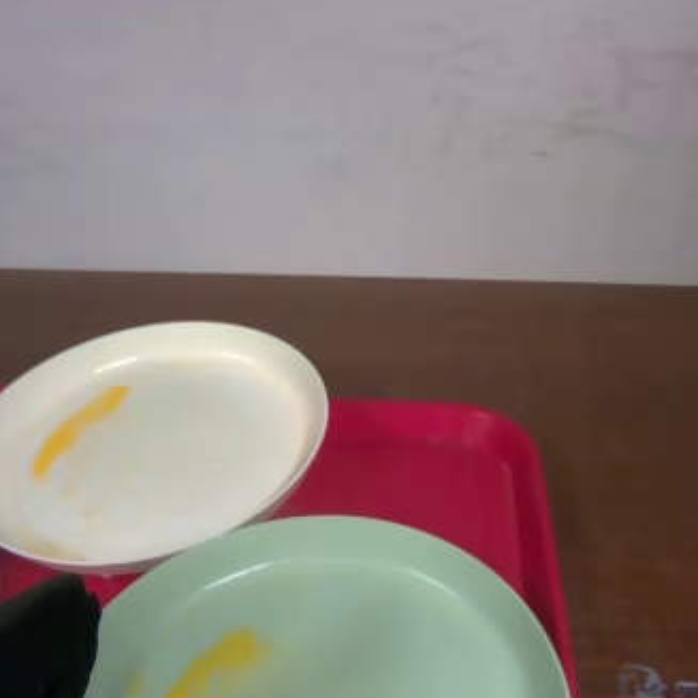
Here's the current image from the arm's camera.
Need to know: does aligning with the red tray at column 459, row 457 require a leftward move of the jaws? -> no
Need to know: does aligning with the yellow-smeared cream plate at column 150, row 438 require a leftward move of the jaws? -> yes
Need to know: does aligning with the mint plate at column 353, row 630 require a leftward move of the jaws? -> yes
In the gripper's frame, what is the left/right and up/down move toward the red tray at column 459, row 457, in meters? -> 0.021 m to the right / 0.146 m down
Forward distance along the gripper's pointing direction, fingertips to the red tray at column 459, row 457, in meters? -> 0.267 m
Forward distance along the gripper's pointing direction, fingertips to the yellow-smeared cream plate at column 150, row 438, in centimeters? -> 26.4 cm
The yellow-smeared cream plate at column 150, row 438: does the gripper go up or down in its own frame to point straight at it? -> down
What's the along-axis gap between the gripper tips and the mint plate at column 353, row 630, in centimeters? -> 14.2 cm
